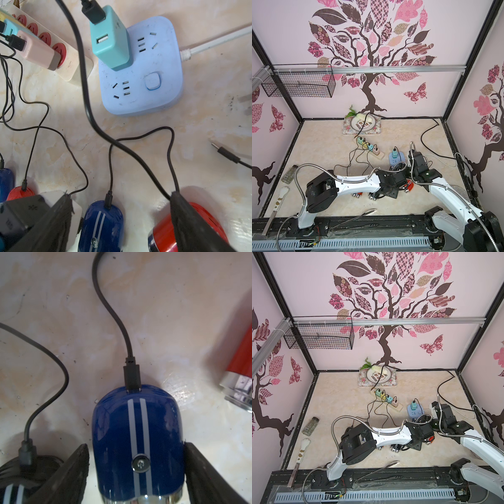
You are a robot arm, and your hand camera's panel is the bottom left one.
**Question:** How far does the point at (15, 346) lie from the point of view of this shot in inches? Reply in plain English.
**Answer:** 3.8 inches from the camera.

**Question:** The plug near (131, 378) is how far from the camera in inches? Reply in plain English.
**Answer:** The plug near (131, 378) sits about 3.4 inches away.

**Question:** how far apart the plug near (131, 378) and the point at (83, 377)
(Unit: inches) Reply in plain English.
**Answer:** Around 1.4 inches, point to point.

**Question:** How far is the point at (63, 343) from me, looking through this camera in inches? Reply in plain English.
**Answer:** Roughly 3.8 inches.

**Question:** Give me the range from the camera to the point at (115, 314). (Unit: inches) Reply in plain English.
**Answer:** 3.6 inches from the camera.

**Question:** Quick one: depth of the point at (83, 377) in inches? Reply in plain English.
**Answer:** Its depth is about 4.0 inches.

**Question:** From this vantage point, how far off is the point at (29, 374) in inches? Reply in plain English.
**Answer:** Looks like 3.9 inches.

